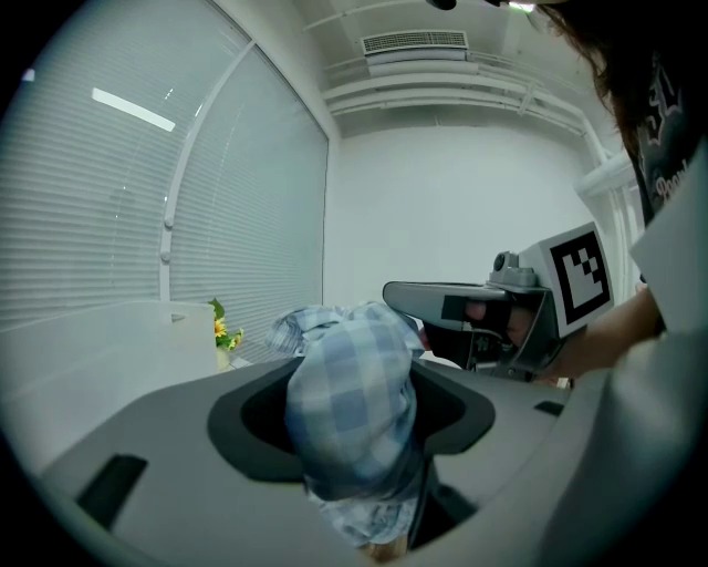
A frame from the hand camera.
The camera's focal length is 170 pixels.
Looking at this photo, what's the depth of the surface at (471, 148) in mm? A rough figure will do. Digits only.
Answer: 1144
Looking at this photo, what's the depth of the surface at (445, 184) in mm? A rough figure will do. Digits only.
Answer: 1194
Looking at this photo, what's the depth of the surface at (270, 289) in mm? A rough figure will do. Digits only.
Answer: 825
Looking at this photo, what's the depth of the surface at (496, 196) in mm? A rough figure will do. Digits only.
Answer: 1069
Looking at this photo, what's the depth of the surface at (287, 200) in mm? A rough figure will do. Digits only.
Answer: 909
Looking at this photo, what's the depth of the surface at (297, 218) in mm? A rough figure will do. Digits only.
Answer: 1010
I'd like the distance from the camera to the surface at (352, 268). Use mm. A rough figure will do. Digits only.
Answer: 1328
